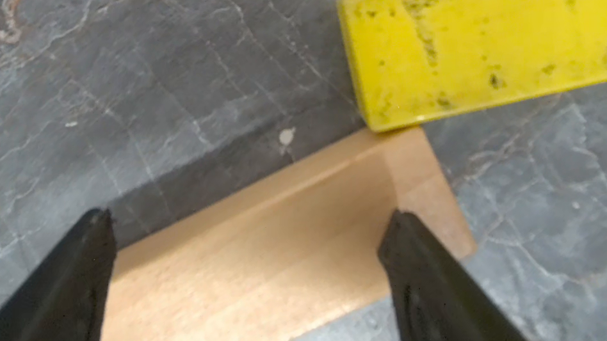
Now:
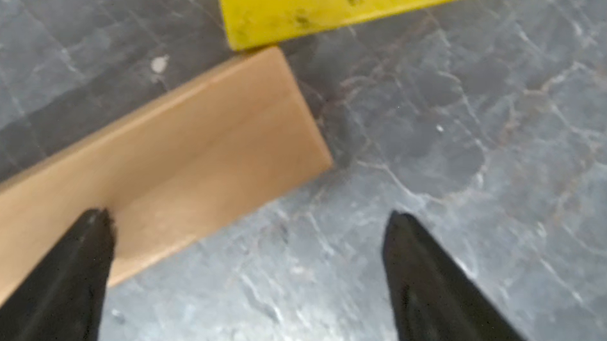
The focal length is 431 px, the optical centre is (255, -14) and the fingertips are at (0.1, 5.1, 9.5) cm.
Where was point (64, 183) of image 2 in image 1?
[209, 253]
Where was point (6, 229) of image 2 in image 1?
[153, 296]
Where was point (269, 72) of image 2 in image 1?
[412, 153]
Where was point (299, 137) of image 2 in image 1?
[443, 218]
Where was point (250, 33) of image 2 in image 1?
[391, 115]
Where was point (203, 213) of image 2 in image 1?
[344, 290]
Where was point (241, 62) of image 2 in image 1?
[380, 141]
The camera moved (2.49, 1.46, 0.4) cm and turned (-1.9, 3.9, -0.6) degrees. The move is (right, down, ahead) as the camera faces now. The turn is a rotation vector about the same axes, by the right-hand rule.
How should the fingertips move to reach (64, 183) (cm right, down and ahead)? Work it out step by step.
Match in image 1: (209, 253)
Lens distortion: small
With the camera's turn undone = (209, 253) rotated by (1.9, -3.9, 0.6) degrees = (178, 235)
Parallax in x = 178 - 64 = 114 px
Pixels from centre = 178 - 255 = -77 px
Depth = (focal length × move right - pixels from centre × move ahead) / parallax = (431 × 2.49 - (-77) × 0.4) / 114 = (1073.19 - (-30.8)) / 114 = 1103.99 / 114 = 9.7 cm
Right of the camera ≈ -4.3 cm
Down from the camera ≈ 4.1 cm
Offset = (right, down, depth) - fingertips = (-4.3, 4.1, 9.7) - (0.1, 5.1, 9.5) = (-4.4, -1.0, 0.2) cm
If I closed now, would that point be between the fingertips? maybe
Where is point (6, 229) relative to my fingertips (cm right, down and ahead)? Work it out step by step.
Match in image 1: (153, 296)
Lens distortion: small
With the camera's turn undone = (153, 296) rotated by (1.9, -3.9, 0.6) degrees = (121, 279)
Parallax in x = 121 - 6 = 115 px
Pixels from centre = 121 - 255 = -134 px
Depth = (focal length × move right - pixels from centre × move ahead) / parallax = (431 × 2.49 - (-134) × 0.4) / 115 = (1073.19 - (-53.6)) / 115 = 1126.79 / 115 = 9.8 cm
Right of the camera ≈ -5.6 cm
Down from the camera ≈ 5.1 cm
Offset = (right, down, depth) - fingertips = (-5.6, 5.1, 9.8) - (0.1, 5.1, 9.5) = (-5.7, 0.0, 0.3) cm
If I closed now, would that point be between the fingertips? no
